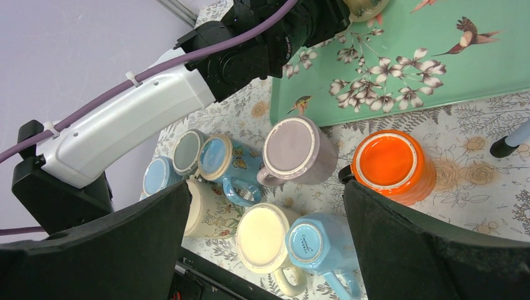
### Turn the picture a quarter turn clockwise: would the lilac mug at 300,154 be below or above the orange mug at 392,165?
above

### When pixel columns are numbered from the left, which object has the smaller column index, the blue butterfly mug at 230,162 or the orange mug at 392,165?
the blue butterfly mug

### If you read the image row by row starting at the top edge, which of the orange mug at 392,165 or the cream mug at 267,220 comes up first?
the orange mug

